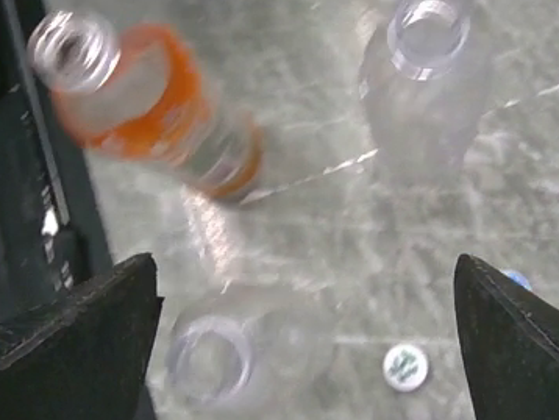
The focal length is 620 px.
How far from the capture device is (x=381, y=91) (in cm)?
27.8

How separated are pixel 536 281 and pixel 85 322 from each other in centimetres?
36.2

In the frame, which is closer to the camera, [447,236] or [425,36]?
[425,36]

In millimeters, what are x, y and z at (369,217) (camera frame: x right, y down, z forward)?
(64, 5, 432)

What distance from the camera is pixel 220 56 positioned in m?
0.47

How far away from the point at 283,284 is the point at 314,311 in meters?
0.03

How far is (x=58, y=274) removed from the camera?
0.47 metres

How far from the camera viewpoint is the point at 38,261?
0.47 m

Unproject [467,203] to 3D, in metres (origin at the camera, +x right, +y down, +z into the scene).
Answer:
(0.132, -0.004, 0.421)

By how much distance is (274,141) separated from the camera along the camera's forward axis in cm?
45.4

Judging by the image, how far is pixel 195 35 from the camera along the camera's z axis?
0.48 meters

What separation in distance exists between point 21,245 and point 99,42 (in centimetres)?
27.3

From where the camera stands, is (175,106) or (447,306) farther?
(447,306)

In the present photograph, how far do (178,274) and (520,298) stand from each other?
1.197ft

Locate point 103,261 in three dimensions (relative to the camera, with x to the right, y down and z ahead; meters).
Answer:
(-0.131, 0.038, 0.471)

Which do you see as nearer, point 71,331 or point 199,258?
point 71,331

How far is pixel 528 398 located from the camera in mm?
91

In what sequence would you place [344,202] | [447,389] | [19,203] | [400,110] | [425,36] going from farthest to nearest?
[19,203]
[344,202]
[447,389]
[400,110]
[425,36]

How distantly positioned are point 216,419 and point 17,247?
0.651ft

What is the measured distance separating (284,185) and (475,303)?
32.7 centimetres

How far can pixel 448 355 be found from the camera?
16.09 inches

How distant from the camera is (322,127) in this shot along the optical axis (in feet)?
1.47

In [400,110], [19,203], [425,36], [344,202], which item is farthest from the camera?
[19,203]
